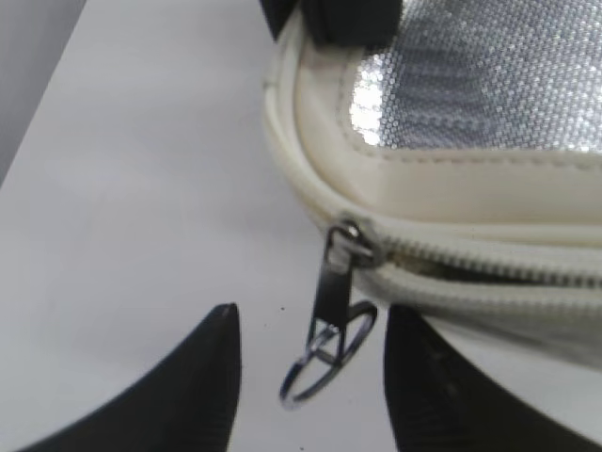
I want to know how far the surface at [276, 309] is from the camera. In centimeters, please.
That's 23.7 centimeters.
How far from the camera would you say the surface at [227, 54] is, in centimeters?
Roughly 30.8 centimeters.
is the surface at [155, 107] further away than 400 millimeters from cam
No.
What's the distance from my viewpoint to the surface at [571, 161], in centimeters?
About 8.1 centimeters.
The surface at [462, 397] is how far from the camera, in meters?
0.076 meters.
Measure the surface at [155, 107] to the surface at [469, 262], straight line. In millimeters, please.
roughly 277 millimeters
